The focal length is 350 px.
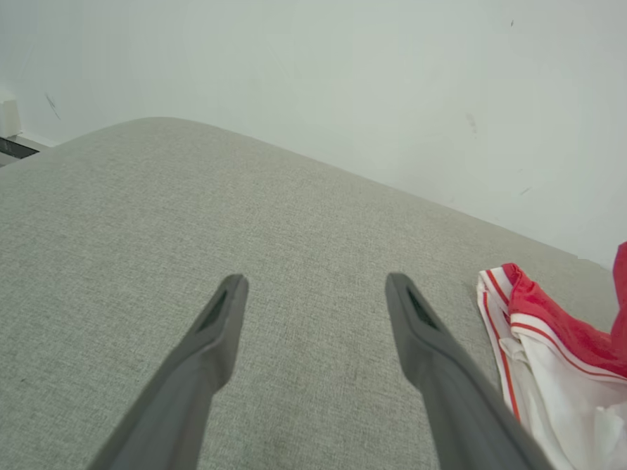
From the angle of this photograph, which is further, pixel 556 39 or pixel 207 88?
pixel 207 88

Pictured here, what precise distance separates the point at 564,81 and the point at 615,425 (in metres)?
0.634

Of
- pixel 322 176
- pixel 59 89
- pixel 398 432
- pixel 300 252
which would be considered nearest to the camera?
pixel 398 432

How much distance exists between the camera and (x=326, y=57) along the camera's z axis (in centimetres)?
64.1

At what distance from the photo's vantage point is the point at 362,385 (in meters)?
0.186

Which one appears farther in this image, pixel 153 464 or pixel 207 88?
pixel 207 88

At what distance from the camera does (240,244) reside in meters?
0.254

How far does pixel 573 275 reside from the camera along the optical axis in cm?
37.6

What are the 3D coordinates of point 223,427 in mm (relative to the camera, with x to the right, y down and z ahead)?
(-43, 92, 156)

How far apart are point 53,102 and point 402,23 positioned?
77.7 centimetres

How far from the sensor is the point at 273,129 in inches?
28.26

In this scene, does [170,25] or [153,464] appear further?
[170,25]

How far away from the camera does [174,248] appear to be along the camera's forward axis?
23.5 centimetres

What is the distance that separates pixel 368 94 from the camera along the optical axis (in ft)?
2.154

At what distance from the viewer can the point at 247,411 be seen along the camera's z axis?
0.163m

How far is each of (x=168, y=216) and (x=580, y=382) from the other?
298mm

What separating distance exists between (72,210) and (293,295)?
0.174m

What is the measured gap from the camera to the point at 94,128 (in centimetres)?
79.2

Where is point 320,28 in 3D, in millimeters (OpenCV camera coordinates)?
(12, -364, 621)

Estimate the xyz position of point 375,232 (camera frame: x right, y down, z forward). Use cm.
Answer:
(5.8, -0.2, 32.1)

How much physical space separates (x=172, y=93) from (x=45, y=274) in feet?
2.076

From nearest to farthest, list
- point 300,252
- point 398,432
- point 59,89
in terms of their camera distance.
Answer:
1. point 398,432
2. point 300,252
3. point 59,89

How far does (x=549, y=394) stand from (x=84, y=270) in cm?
28.1
